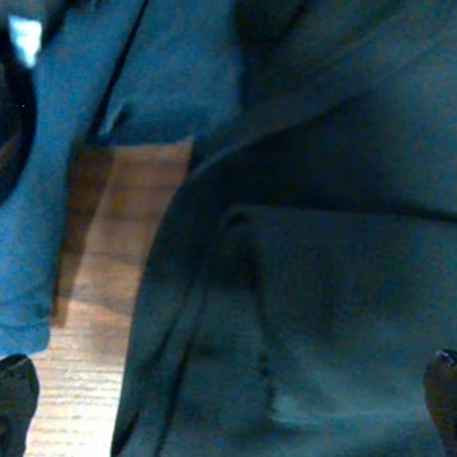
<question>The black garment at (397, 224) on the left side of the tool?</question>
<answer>no</answer>
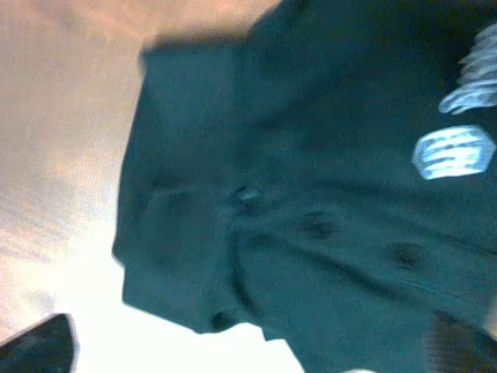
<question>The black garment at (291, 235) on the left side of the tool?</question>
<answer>no</answer>
